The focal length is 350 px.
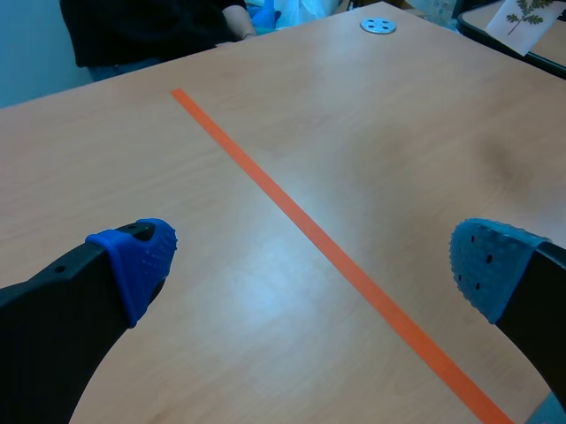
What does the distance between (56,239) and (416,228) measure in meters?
0.384

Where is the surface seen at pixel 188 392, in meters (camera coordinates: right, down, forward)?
(-0.078, 0.140, 0.277)

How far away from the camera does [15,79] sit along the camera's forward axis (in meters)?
0.825

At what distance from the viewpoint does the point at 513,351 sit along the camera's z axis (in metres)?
0.303

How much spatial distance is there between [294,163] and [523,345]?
1.195 ft

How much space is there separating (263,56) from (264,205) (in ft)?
1.031

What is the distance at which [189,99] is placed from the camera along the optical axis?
1.675 feet

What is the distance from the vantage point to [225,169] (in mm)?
425

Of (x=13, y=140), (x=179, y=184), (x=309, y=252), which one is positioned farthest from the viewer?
(x=13, y=140)

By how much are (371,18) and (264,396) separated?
27.82 inches

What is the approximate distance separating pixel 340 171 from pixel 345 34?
0.361m

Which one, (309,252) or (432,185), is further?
(432,185)

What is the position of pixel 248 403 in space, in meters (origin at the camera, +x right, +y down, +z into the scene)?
(-0.029, 0.147, 0.274)

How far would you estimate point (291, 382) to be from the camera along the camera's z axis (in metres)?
0.284

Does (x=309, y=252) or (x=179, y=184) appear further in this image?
(x=179, y=184)

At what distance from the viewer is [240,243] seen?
36.3cm

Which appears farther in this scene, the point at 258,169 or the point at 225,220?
the point at 258,169

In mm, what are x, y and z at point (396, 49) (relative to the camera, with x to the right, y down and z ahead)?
(193, -295, 603)

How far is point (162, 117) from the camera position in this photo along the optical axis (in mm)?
481

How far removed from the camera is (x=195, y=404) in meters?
0.272

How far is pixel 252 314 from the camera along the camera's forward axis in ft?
1.042

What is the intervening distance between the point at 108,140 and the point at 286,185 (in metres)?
0.245

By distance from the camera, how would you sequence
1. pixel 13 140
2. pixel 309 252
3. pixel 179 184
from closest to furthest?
pixel 309 252 < pixel 179 184 < pixel 13 140
